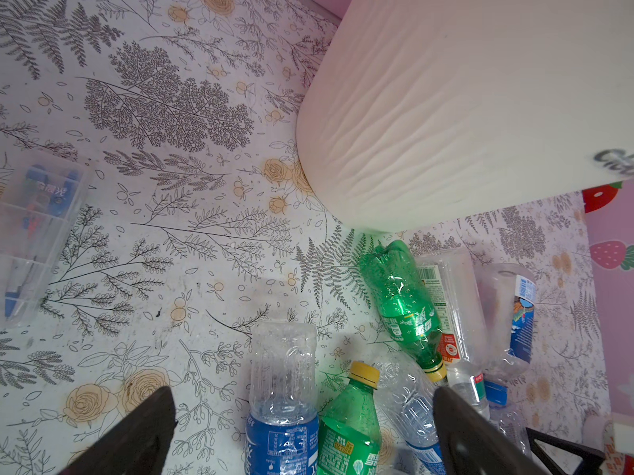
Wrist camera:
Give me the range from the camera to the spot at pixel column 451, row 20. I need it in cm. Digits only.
14.6
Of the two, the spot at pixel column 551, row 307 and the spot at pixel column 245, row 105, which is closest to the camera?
spot at pixel column 245, row 105
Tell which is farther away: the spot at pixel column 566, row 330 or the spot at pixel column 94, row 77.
spot at pixel column 566, row 330
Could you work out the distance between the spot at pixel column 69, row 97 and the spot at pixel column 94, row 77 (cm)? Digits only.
2.9
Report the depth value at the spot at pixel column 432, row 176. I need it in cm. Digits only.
20.8
